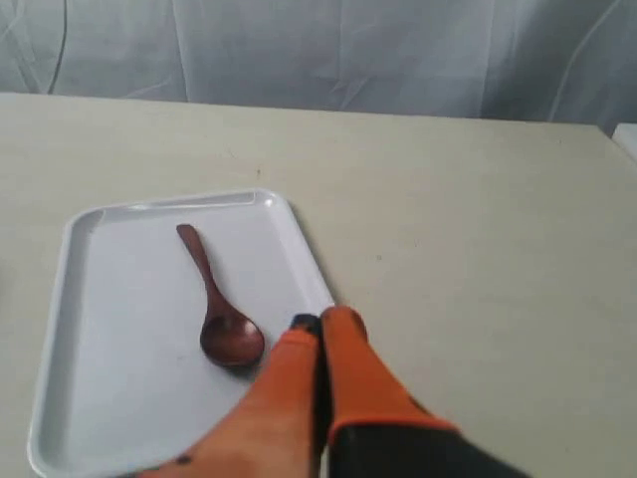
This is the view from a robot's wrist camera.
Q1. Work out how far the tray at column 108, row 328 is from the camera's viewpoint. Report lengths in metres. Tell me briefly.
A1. 0.351 m.

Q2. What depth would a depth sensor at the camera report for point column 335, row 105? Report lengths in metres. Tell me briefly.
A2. Roughly 0.823 m from the viewpoint.

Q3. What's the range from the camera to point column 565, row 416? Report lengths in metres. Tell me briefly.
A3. 0.319 m from the camera.

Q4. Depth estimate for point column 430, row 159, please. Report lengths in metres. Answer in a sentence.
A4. It's roughly 0.592 m from the lens.

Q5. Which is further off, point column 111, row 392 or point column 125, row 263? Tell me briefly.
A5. Point column 125, row 263, by depth.

